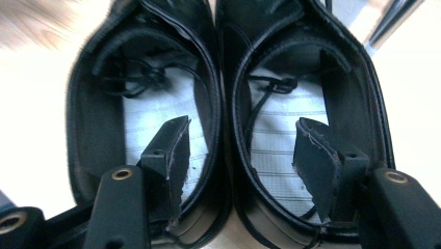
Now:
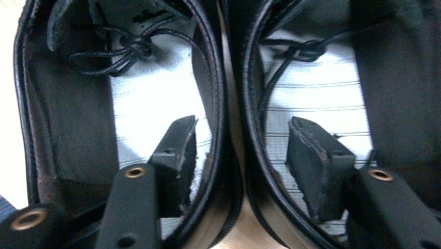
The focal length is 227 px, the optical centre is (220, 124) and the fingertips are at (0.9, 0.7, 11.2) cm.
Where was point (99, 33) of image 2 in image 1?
[117, 64]
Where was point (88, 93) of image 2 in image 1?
[109, 110]
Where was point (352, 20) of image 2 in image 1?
[319, 64]
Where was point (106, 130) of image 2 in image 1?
[119, 141]
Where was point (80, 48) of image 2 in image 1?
[107, 74]
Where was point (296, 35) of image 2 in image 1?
[275, 74]
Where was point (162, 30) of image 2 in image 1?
[174, 64]
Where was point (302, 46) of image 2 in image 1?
[279, 82]
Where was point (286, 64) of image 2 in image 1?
[267, 95]
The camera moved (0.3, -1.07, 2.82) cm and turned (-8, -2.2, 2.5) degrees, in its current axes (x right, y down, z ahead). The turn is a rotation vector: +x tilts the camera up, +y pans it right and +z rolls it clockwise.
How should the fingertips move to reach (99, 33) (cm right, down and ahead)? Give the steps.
Same point in image 1: (117, 64)
Lens distortion: small
With the camera's turn undone = (117, 64) rotated by (8, 2.2, -2.5) degrees = (120, 35)
Disparity in x = 120 - 99 = 21 px
Pixels from centre = 120 - 220 = -100 px
Depth = (focal length * move right - pixels from centre * move ahead) / disparity = (227 * 0.3 - (-100) * 2.82) / 21 = (68.1 - (-282)) / 21 = 350.1 / 21 = 16.7 cm
Right of the camera = (x - centre x) * depth / focal length = (99 - 220) * 16.7 / 227 = -8.9 cm
Down from the camera = (y - centre y) * depth / focal length = (33 - 124) * 16.7 / 227 = -6.7 cm
Offset = (right, down, depth) - fingertips = (-8.9, -6.7, 16.7) - (0.9, 0.7, 11.2) = (-9.8, -7.4, 5.5) cm
Between the fingers? no
